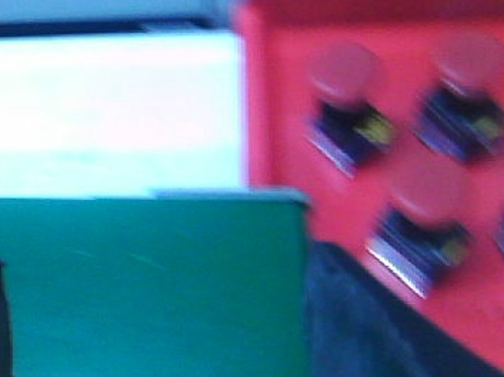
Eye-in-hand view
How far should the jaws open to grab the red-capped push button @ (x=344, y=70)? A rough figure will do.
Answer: 3 centimetres
